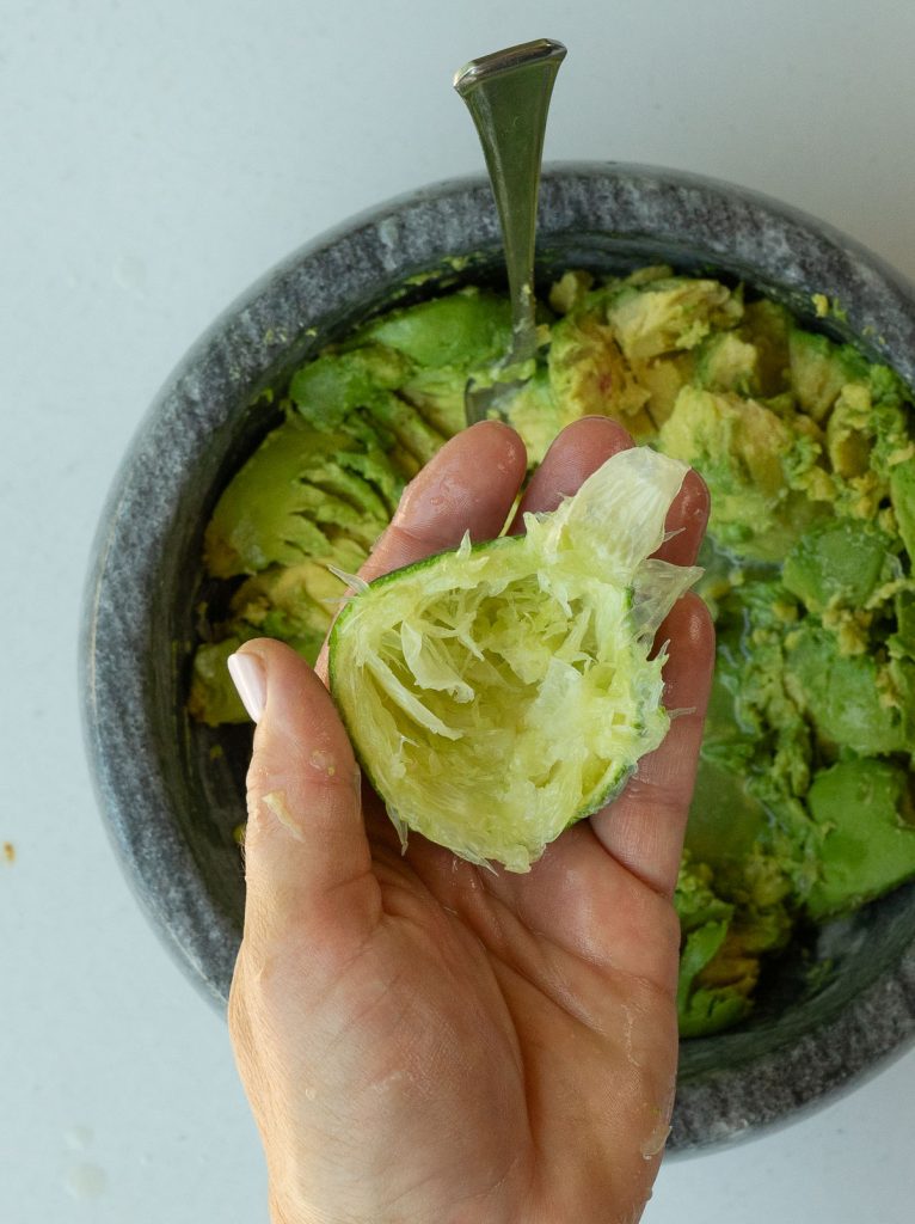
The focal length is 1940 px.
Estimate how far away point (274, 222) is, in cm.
52.7
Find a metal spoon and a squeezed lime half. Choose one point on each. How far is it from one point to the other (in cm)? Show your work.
Metal spoon: at (516, 189), depth ≈ 43.1 cm
Squeezed lime half: at (517, 667), depth ≈ 42.4 cm
Offset in the image plane ≈ 10.6 cm
Depth offset = 43.1 - 42.4 = 0.7 cm
Distance = √(offset in the image plane² + depth offset²) = √(10.6² + 0.7²) = 10.6 cm
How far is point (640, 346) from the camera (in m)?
0.470
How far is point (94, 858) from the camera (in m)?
0.538
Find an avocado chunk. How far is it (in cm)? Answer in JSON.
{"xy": [295, 502], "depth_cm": 47.7}
